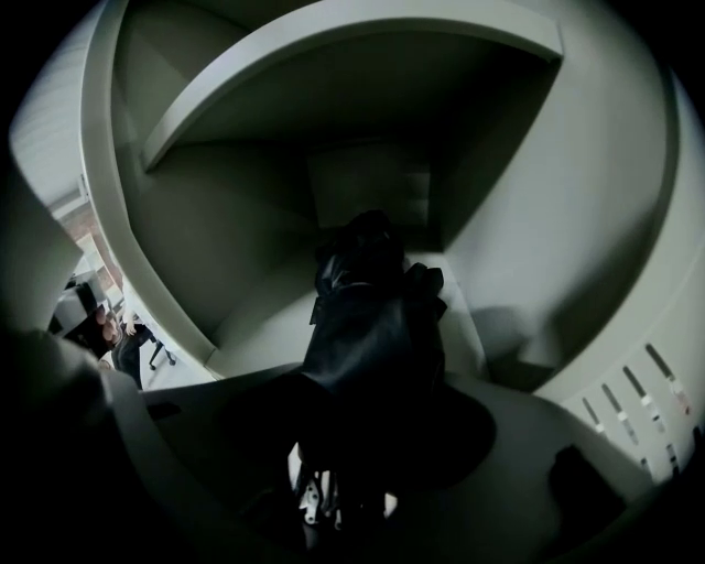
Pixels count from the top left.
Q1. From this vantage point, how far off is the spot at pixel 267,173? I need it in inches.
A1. Somewhere near 9.4 inches.

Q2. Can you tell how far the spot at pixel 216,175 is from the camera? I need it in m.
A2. 0.150 meters from the camera.

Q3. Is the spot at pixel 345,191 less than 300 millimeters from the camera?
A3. no

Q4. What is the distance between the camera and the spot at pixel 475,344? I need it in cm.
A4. It's 12.7 centimeters away.

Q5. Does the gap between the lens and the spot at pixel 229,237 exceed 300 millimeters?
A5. no

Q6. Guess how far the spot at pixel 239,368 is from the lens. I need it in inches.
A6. Close to 5.0 inches.

